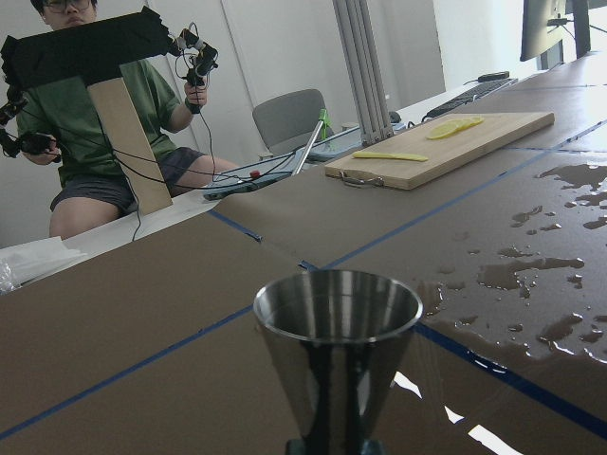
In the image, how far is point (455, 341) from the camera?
31.9 cm

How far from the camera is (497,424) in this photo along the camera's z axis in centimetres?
24.8

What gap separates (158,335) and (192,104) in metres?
1.322

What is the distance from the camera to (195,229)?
72.6cm

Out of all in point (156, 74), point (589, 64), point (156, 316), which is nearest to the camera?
point (156, 316)

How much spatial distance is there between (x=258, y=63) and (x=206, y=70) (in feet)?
4.738

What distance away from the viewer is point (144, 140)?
1300 mm

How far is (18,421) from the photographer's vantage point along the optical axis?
36.9cm

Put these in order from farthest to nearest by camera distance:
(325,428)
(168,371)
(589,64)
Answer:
(589,64) → (168,371) → (325,428)

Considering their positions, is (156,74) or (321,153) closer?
(321,153)

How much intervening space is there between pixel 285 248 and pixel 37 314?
33.6cm

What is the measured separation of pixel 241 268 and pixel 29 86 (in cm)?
98.2

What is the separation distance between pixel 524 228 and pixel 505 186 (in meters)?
0.126

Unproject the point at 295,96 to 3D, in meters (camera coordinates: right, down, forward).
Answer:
(-0.049, -0.767, 2.524)

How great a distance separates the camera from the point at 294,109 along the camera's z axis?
8.312ft

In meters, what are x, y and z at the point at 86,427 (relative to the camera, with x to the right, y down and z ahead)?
(-0.168, 0.153, 0.340)

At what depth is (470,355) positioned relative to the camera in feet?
0.991

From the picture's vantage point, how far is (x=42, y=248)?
1090mm

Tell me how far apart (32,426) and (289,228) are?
366 mm

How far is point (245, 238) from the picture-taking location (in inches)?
24.74

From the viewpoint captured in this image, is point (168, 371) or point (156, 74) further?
point (156, 74)

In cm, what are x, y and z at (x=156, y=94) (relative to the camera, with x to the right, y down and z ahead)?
(-58.1, -53.8, 174.5)

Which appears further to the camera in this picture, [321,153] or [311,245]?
[321,153]
